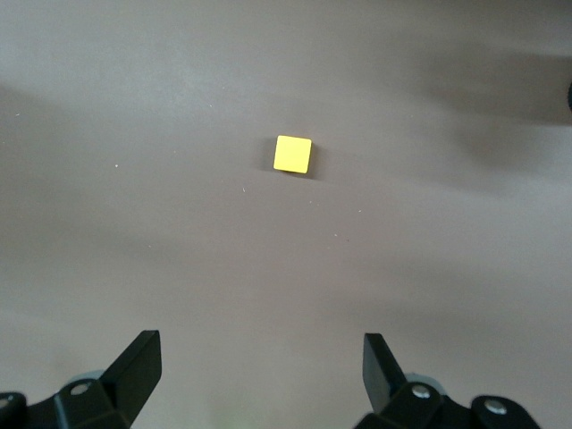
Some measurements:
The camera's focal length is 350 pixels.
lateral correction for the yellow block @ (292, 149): right
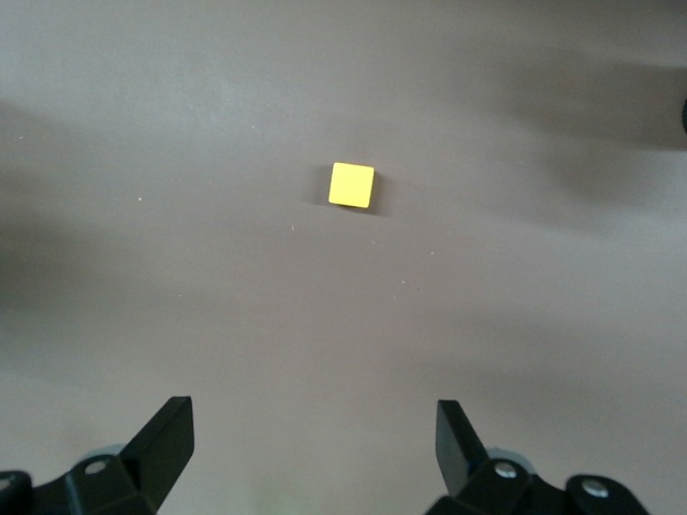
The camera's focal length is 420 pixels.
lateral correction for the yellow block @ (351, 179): right
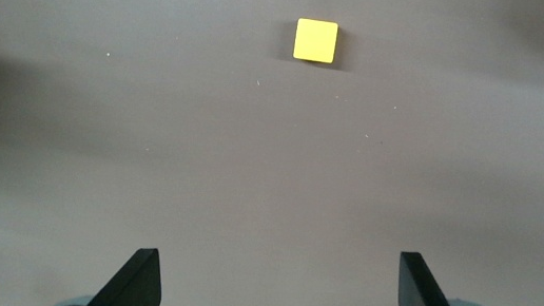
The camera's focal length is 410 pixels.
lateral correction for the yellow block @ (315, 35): right
